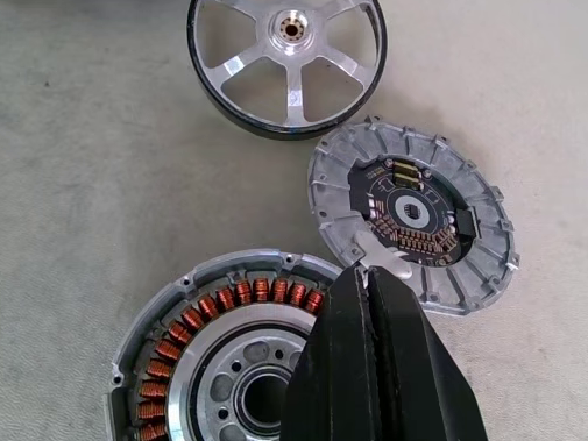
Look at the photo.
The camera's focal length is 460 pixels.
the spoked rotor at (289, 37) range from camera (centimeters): 20.6
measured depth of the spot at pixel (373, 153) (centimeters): 18.6
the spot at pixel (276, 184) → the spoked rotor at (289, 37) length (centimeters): 7.0
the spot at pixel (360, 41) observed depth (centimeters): 22.7
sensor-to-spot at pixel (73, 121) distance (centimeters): 18.3
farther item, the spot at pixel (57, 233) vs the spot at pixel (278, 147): spot at pixel (278, 147)
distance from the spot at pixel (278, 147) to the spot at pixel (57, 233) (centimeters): 9.1
